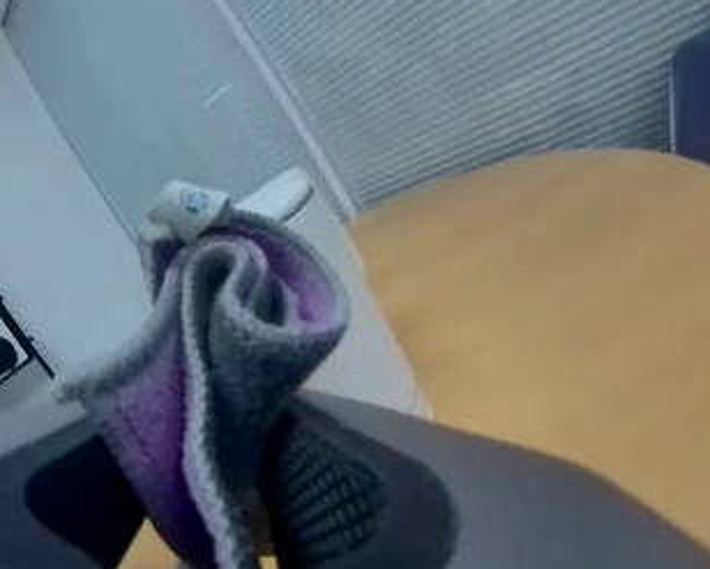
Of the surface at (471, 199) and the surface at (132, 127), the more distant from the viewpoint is the surface at (132, 127).
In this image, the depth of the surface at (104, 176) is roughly 1205 mm.
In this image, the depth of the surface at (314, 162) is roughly 953 mm.
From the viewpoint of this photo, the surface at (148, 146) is 1051 mm away.
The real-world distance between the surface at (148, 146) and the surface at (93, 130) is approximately 350 mm.
